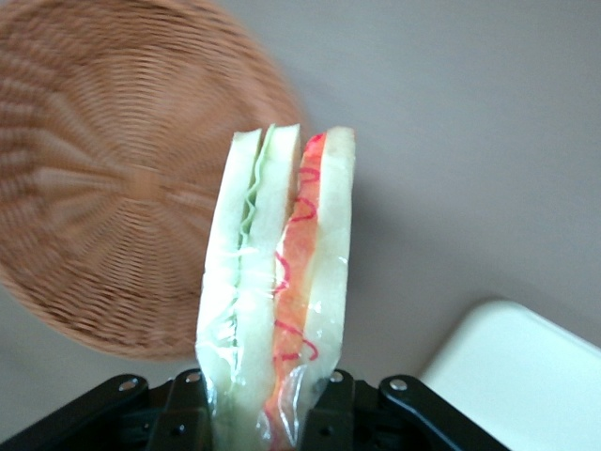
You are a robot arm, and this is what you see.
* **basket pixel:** [123, 179]
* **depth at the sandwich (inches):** 4.3
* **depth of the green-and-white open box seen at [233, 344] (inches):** No green-and-white open box in this image.
